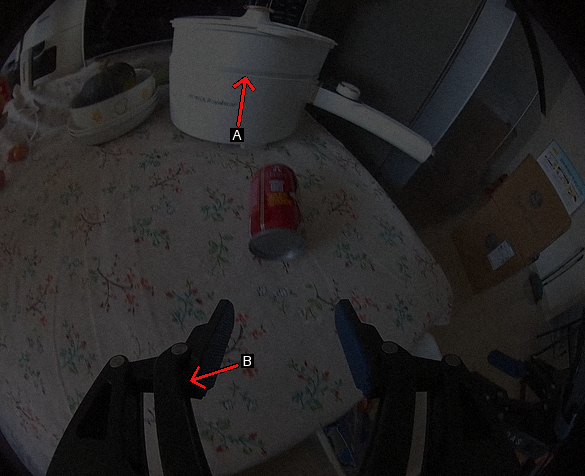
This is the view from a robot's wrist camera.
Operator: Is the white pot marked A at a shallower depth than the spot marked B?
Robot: Nope.
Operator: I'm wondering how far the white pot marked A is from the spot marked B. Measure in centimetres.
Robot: 26.3 centimeters.
